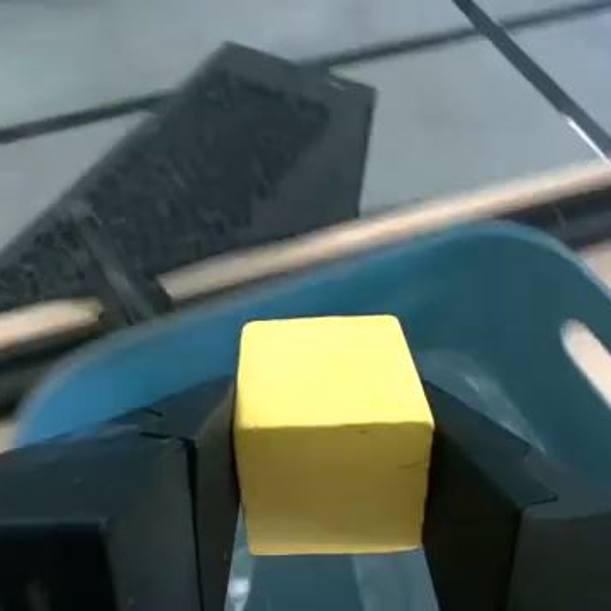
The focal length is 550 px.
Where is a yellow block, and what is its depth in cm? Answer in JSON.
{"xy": [335, 423], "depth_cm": 8.1}
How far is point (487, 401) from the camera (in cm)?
18.6
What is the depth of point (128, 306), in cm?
17.9
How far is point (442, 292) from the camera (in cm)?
17.1
